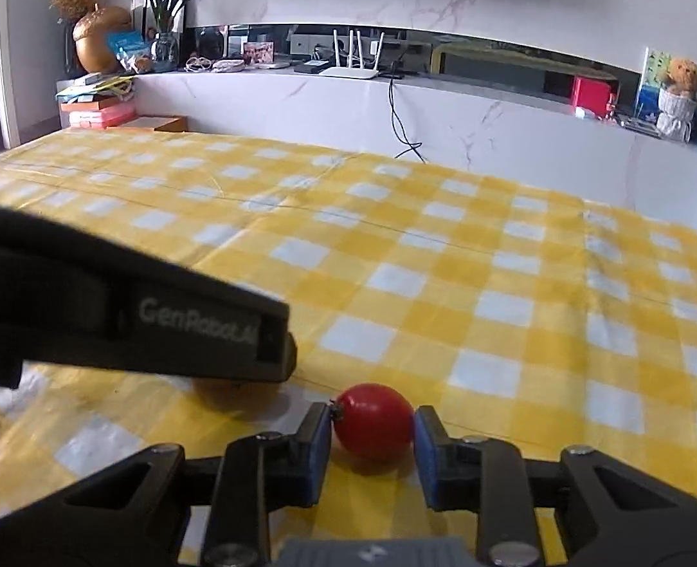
Input: Tell me the distance from the viewpoint to point (223, 174).
Output: about 42 cm
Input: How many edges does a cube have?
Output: A cube has 12 edges.
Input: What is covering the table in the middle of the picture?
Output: A checked tablecloth
Input: Based on this photo, what's the distance between point (476, 69) and the cherry tomato at (373, 421)?
Output: about 179 cm
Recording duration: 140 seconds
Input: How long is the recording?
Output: The recording is 140 seconds long.
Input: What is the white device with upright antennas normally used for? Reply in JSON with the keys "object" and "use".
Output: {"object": "wireless router", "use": "providing a Wi-Fi internet connection"}
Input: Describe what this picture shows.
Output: A gripper holds a small red fruit between its fingertips above a table with a yellow and white checked cloth, with a marble-look shelf of household items behind.
Input: The cherry tomato at (373, 421) — depth?
Output: about 14 cm
